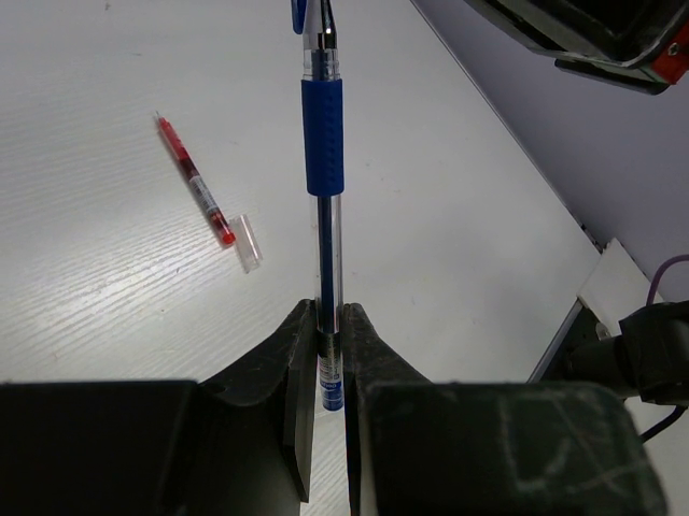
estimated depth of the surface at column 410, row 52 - 58.0cm
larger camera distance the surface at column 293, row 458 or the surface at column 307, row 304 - the surface at column 307, row 304
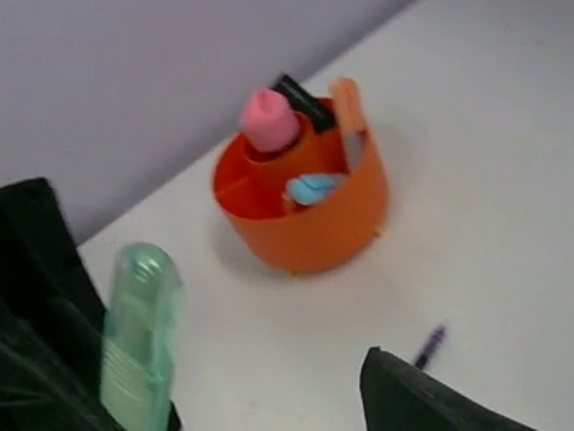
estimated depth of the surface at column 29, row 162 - 73.9cm
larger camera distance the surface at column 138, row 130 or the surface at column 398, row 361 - the surface at column 138, row 130
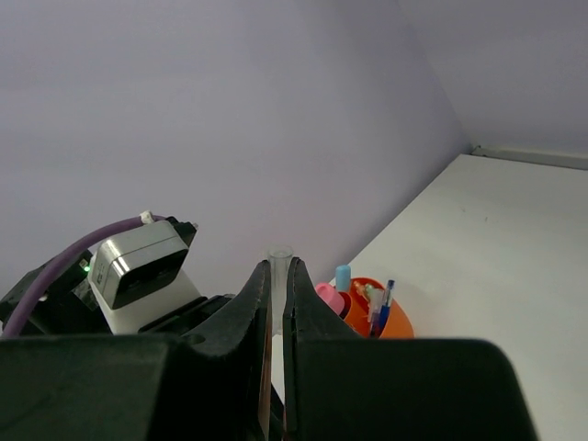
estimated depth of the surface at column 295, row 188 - 69.3cm
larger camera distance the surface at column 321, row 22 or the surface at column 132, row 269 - the surface at column 321, row 22
